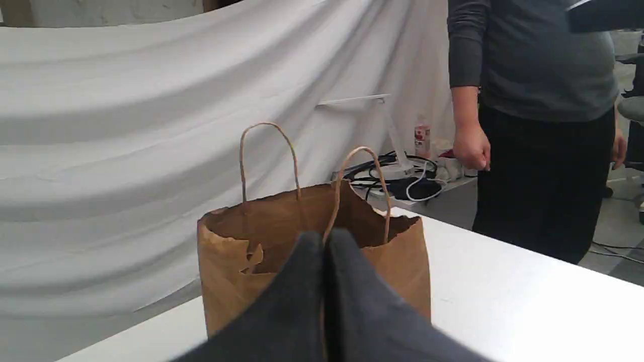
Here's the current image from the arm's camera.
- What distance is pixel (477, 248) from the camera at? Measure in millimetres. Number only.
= 918
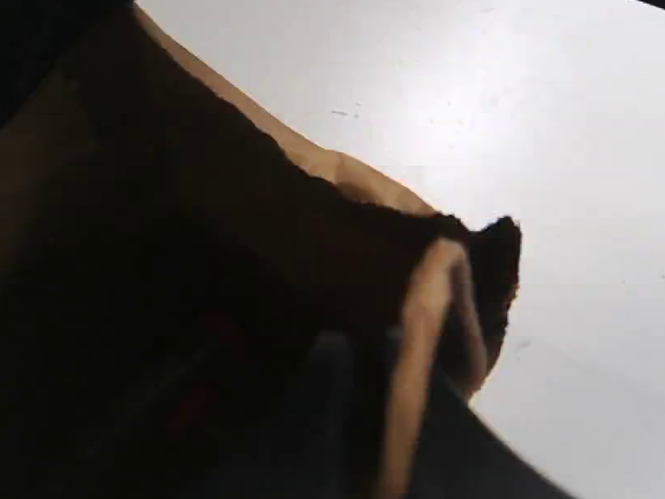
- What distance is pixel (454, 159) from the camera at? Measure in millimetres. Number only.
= 536
